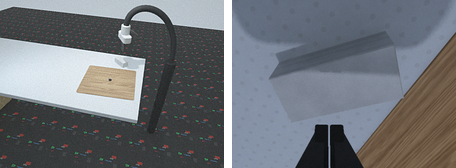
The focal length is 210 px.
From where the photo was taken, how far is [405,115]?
23.8 cm

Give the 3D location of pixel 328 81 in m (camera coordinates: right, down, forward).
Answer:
(-0.014, -0.002, 0.174)

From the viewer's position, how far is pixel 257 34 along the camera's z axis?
19.2 centimetres

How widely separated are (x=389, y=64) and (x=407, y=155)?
15.3 centimetres

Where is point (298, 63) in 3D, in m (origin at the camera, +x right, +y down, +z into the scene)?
(-0.041, -0.018, 0.184)

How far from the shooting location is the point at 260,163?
28.2 cm

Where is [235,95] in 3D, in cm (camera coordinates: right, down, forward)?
(-12.4, 1.3, 22.6)

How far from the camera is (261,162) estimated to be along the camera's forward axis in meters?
0.282

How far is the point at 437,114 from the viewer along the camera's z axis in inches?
9.34

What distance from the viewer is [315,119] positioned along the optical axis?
0.801 feet

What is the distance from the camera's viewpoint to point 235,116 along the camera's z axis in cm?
24.2

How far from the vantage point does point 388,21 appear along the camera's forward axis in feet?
0.619

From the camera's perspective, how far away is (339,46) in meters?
0.192
